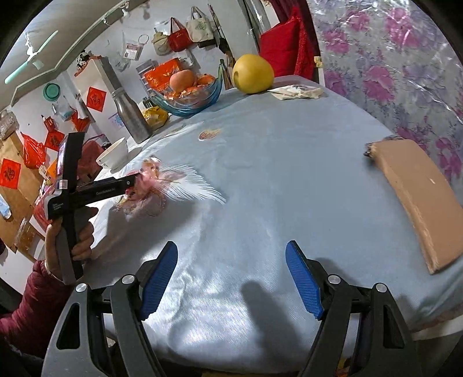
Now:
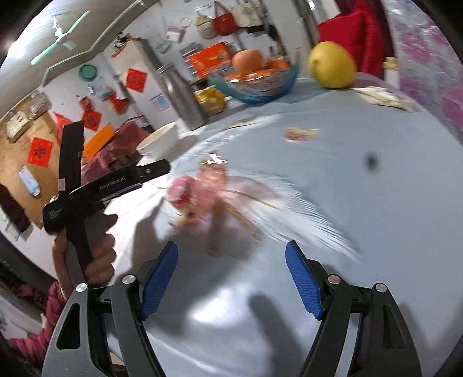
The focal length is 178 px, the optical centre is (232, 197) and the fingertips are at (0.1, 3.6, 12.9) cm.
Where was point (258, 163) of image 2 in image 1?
[177, 158]
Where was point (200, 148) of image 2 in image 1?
[142, 155]
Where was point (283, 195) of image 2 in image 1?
[186, 174]
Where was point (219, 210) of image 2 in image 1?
[149, 193]
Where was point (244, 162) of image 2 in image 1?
[169, 160]
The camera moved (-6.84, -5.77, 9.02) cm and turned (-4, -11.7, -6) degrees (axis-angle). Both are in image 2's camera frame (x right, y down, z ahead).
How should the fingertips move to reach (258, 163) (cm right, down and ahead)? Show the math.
In image 1: (177, 158)
Lens distortion: too large to triangulate
Estimated depth ≈ 25.1 cm
Right of the camera = (x - centre x) · depth / focal length = (258 - 232) · 25.1 / 178 = 3.7 cm
Down from the camera = (y - centre y) · depth / focal length = (163 - 197) · 25.1 / 178 = -4.8 cm
Offset = (right, down, depth) - fingertips = (3.7, -4.8, 25.1) - (0.1, 3.6, 12.9) = (3.6, -8.4, 12.2) cm
Between the fingers? no
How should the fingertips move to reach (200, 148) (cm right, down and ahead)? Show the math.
In image 1: (142, 155)
Lens distortion: too large to triangulate
Estimated depth ≈ 35.0 cm
Right of the camera ≈ -6.5 cm
Down from the camera ≈ -9.9 cm
Offset = (right, down, depth) - fingertips = (-6.5, -9.9, 35.0) - (0.1, 3.6, 12.9) = (-6.6, -13.5, 22.1) cm
Between the fingers? no
